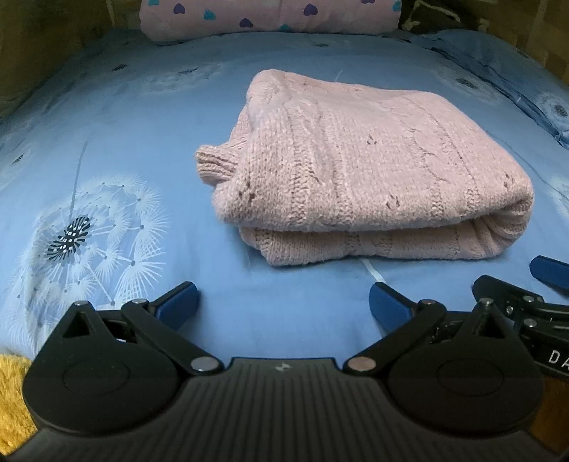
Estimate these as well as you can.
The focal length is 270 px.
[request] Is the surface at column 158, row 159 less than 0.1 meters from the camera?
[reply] no
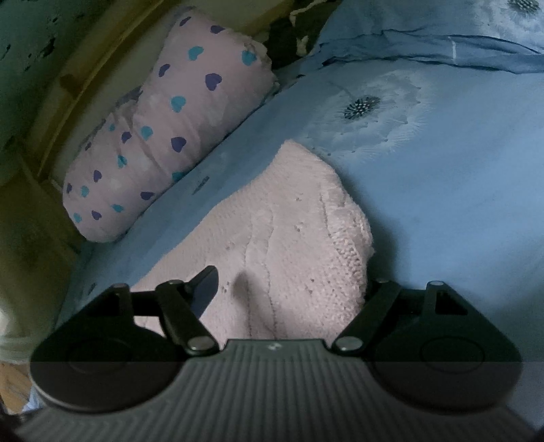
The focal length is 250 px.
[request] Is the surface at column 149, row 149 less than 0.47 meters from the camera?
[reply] no
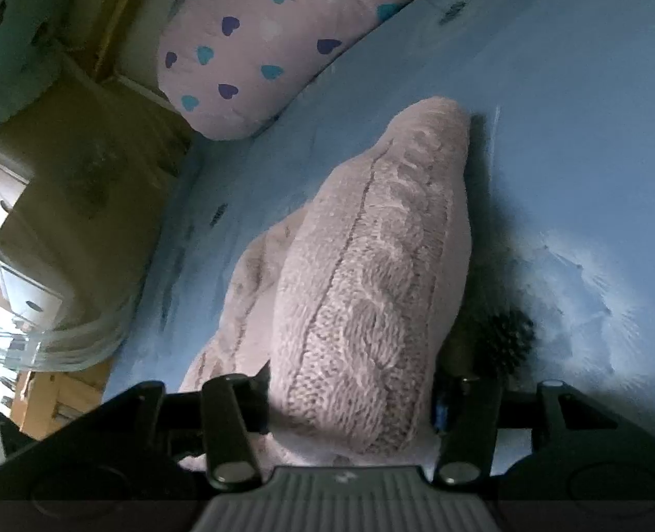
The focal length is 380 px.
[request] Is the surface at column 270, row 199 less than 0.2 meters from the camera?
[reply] no
